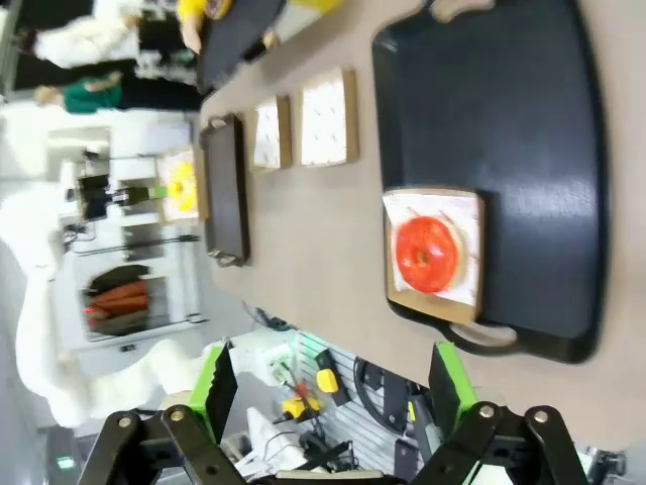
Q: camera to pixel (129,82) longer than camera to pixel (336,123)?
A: yep
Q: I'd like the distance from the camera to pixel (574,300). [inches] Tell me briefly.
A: It's 12.1 in away.
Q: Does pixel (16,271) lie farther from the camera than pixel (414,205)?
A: yep
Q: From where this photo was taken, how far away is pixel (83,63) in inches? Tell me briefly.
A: Somewhere near 65.6 in.
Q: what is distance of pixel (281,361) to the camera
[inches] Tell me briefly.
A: Somewhere near 41.8 in.
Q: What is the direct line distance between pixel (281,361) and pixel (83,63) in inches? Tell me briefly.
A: Best guess: 81.1 in.
